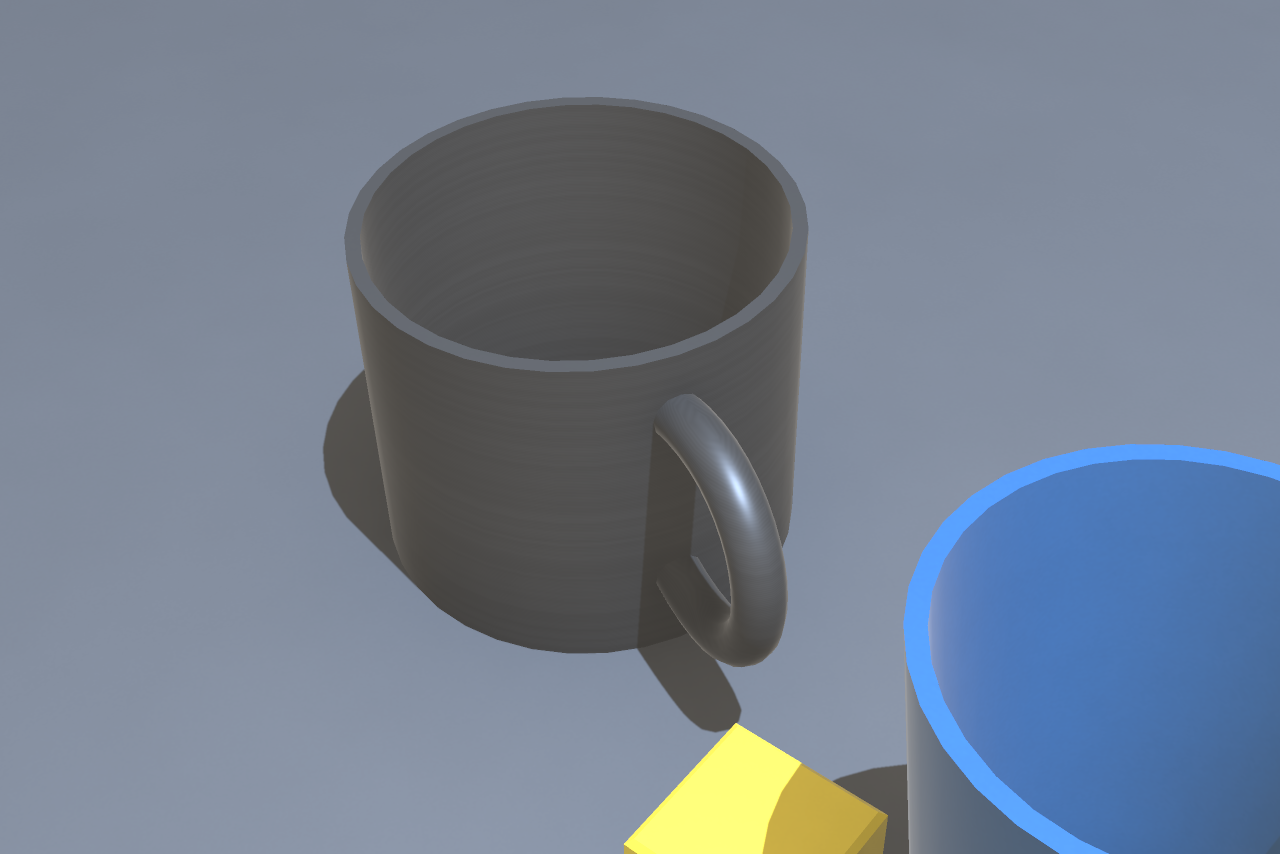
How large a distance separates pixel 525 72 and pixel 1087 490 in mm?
317

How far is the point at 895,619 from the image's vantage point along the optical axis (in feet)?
1.162

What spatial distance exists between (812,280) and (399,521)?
0.451ft

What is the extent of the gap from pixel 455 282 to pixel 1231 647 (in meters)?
0.192

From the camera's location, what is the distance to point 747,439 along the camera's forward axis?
327 millimetres

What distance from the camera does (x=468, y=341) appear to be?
1.281 ft

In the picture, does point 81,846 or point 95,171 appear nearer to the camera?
point 81,846

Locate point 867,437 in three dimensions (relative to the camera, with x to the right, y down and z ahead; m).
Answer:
(0.052, 0.002, 0.395)

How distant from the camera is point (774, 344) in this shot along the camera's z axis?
319 millimetres

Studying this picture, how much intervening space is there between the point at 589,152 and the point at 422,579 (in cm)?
9.8

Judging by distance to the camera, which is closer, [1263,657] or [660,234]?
[1263,657]

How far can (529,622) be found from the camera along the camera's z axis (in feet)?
1.130

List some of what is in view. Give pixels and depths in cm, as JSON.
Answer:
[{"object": "mug", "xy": [587, 448], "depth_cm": 31.0}]

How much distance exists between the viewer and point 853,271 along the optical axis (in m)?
0.440

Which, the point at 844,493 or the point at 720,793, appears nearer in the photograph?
the point at 720,793

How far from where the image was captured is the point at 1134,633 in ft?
0.827

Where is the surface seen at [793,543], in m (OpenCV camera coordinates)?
(0.033, 0.025, 0.370)

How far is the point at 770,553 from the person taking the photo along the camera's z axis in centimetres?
29.2
